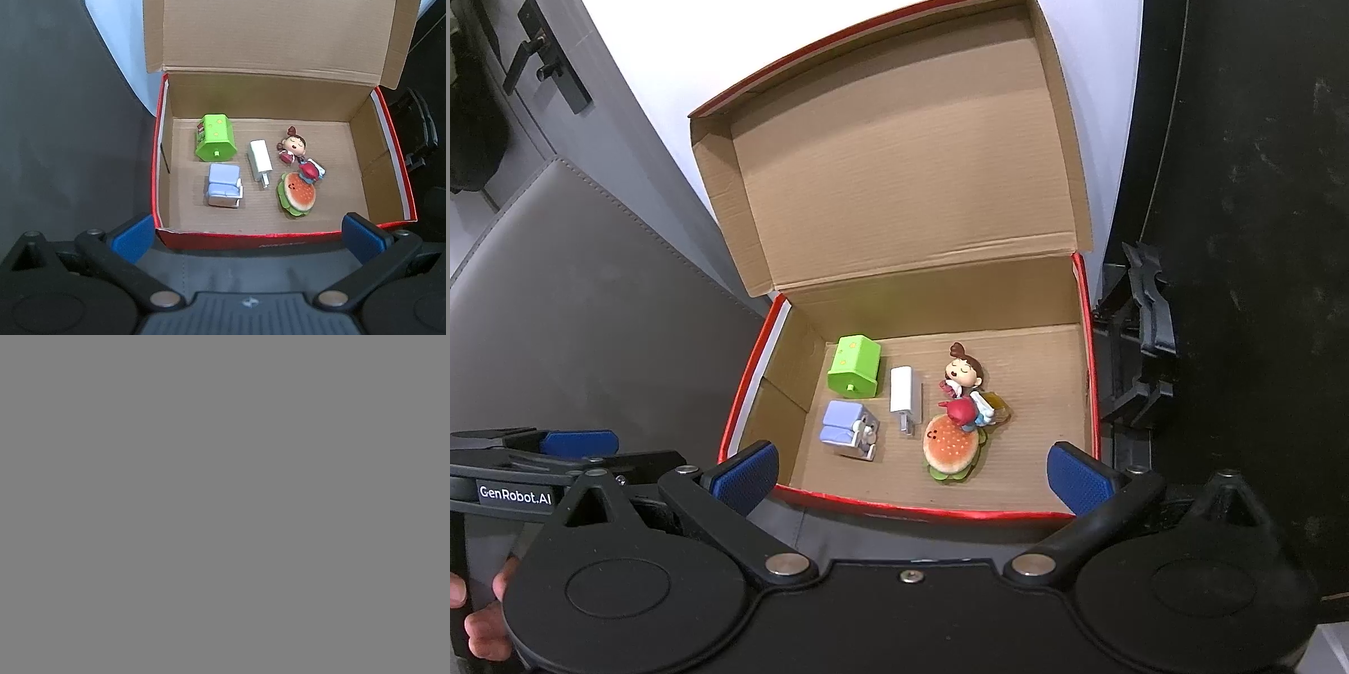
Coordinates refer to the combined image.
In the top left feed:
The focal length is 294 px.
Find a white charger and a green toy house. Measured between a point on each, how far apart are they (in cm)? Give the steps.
White charger: at (260, 162), depth ≈ 39.7 cm
Green toy house: at (216, 142), depth ≈ 38.3 cm
Difference across the image ≈ 6.4 cm
Depth difference = 39.7 − 38.3 = 1.4 cm
Distance = √(difference across the image² + depth difference²) = √(6.4² + 1.4²) = 6.6 cm
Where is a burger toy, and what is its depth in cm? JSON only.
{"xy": [297, 194], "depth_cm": 38.8}
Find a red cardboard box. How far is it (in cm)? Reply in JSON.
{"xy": [253, 238], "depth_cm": 28.7}
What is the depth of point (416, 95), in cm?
37.2
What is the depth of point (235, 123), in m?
0.461
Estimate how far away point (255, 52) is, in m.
0.358
